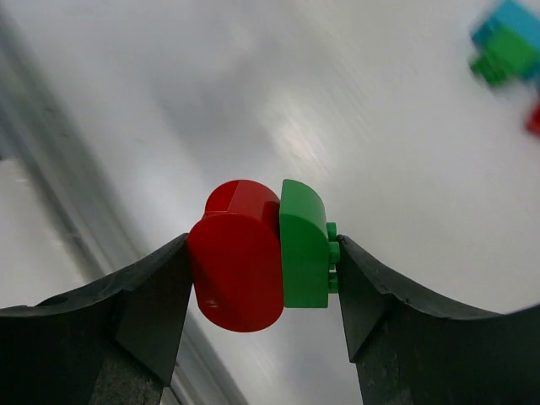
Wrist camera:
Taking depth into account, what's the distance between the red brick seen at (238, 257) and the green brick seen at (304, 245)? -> 2.7 cm
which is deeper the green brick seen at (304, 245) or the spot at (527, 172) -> the spot at (527, 172)
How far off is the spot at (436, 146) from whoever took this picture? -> The depth is 27.4 cm.
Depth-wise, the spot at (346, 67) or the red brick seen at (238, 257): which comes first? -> It's the red brick seen at (238, 257).
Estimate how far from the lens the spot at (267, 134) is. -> 29.2 cm, roughly.
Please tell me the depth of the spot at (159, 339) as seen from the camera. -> It's roughly 10.3 cm from the lens.
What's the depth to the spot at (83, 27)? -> Approximately 31.5 cm.
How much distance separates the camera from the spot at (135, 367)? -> 8.6 cm or so.
